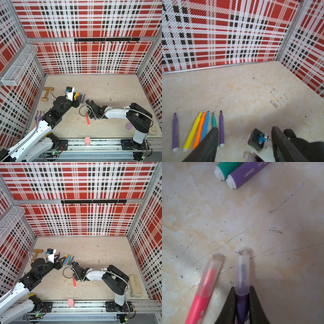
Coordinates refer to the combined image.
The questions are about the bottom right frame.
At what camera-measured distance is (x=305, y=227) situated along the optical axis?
110mm

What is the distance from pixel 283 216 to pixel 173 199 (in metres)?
0.142

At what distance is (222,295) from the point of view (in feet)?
0.341

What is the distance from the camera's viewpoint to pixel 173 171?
11.9cm

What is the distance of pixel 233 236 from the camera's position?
0.362 feet

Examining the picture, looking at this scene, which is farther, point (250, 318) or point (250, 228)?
point (250, 228)

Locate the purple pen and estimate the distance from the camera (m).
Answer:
(241, 305), 0.082 m

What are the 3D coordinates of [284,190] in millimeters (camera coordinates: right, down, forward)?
(53, -62, 115)

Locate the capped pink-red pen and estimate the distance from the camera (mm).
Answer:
(201, 295), 93 mm

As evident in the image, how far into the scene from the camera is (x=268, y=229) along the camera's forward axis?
0.111m

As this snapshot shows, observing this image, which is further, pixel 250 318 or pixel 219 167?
pixel 219 167

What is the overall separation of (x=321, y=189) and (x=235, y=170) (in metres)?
0.109

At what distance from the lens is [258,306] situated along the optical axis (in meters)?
0.069

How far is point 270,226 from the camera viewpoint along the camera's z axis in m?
0.111

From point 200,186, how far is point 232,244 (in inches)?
3.29

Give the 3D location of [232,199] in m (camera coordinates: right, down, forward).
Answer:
(-0.013, -0.052, 0.115)

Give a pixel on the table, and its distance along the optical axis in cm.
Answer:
(308, 232), 11.0 cm

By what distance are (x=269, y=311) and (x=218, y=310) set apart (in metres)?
0.057

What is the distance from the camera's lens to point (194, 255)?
4.28 inches
